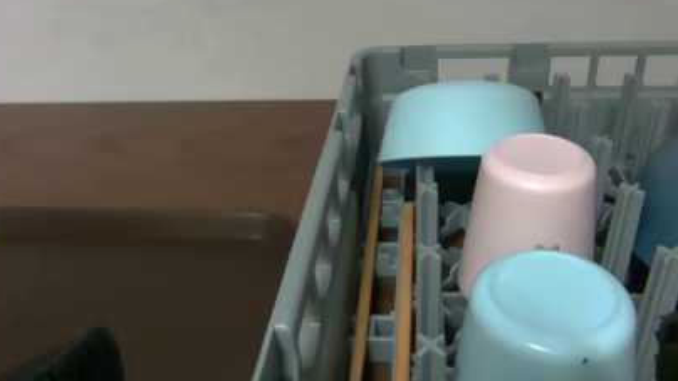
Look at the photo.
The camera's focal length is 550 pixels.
Q1. Please report the distance between the lens and the point at x=349, y=188. I need it in centimeters. No need to be exact.
A1. around 33 cm

Q2. Calculate the distance from the point at x=12, y=205 to the point at x=123, y=202. I need it in centimeters. No need to be exact.
A2. around 10 cm

Q3. What's the range from the camera to the point at x=375, y=207, in centimeters? No need to be exact.
A3. around 39 cm

